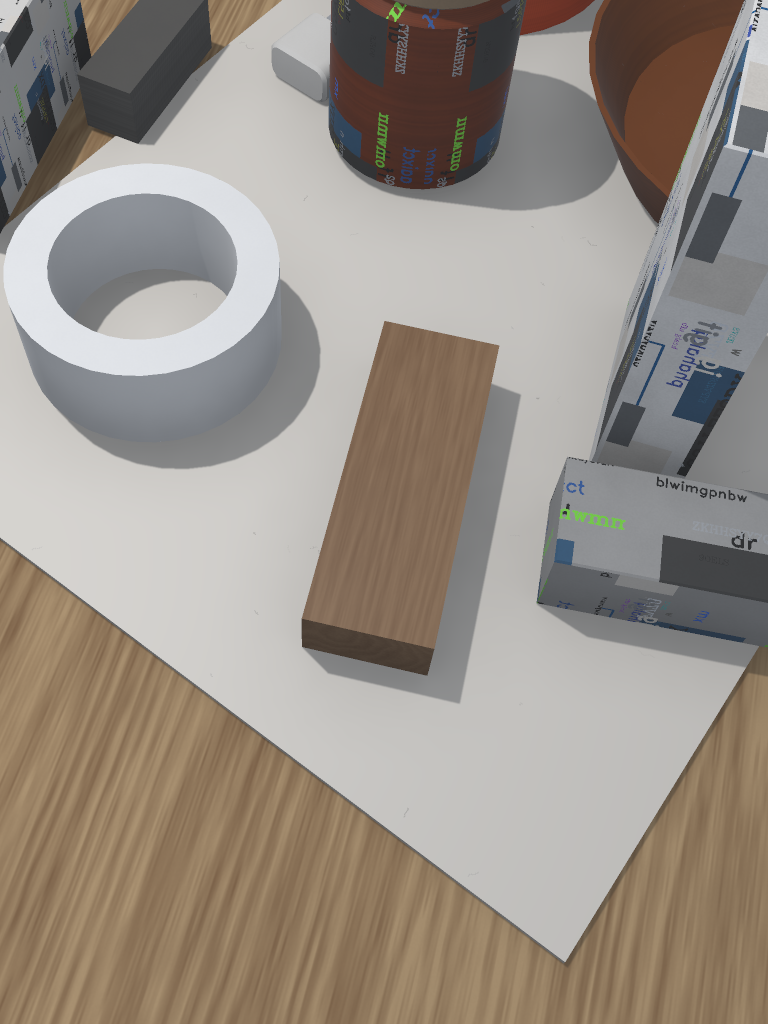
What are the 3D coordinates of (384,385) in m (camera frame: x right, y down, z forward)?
(0.000, -0.052, 0.475)

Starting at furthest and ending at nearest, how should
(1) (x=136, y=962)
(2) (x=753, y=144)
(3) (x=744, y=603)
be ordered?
(3) (x=744, y=603) > (1) (x=136, y=962) > (2) (x=753, y=144)

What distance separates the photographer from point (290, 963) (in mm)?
396

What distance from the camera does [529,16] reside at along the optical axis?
612 millimetres

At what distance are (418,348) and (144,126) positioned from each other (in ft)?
0.640

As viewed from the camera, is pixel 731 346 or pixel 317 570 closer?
pixel 731 346

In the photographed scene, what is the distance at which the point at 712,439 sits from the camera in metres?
0.505

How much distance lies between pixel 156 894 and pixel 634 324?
0.915 ft

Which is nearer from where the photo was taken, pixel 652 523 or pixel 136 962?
pixel 136 962

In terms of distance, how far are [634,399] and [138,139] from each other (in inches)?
11.24

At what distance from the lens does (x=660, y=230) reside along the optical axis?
18.43 inches

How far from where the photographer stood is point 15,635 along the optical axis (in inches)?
17.57

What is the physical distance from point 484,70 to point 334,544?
222 millimetres

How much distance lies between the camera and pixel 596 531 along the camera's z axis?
436 mm

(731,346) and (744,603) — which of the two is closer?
(731,346)

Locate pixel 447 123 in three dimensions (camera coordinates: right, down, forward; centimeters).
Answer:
(2.8, -17.4, 52.2)

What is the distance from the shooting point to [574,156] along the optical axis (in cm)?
58.1

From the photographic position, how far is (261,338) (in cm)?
47.3

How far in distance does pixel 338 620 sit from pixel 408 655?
1.18 inches

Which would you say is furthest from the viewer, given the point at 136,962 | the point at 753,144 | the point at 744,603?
the point at 744,603

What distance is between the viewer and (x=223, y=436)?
0.491 m

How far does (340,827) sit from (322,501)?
0.133 m

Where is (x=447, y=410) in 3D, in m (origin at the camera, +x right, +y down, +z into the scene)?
(0.026, -0.041, 0.471)
